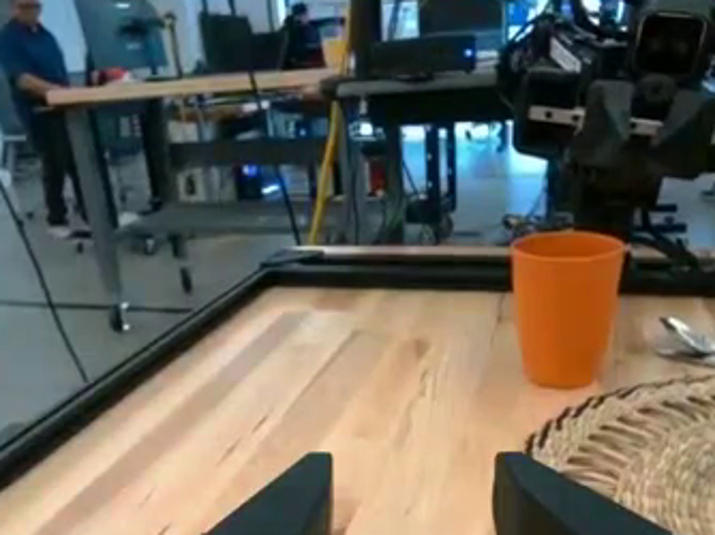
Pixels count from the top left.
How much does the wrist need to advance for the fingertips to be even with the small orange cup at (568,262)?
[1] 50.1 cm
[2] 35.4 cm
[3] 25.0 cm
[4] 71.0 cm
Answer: 2
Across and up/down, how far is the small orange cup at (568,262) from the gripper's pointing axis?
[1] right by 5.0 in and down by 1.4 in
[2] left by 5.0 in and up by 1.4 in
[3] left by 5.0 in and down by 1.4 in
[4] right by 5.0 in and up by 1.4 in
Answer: 1
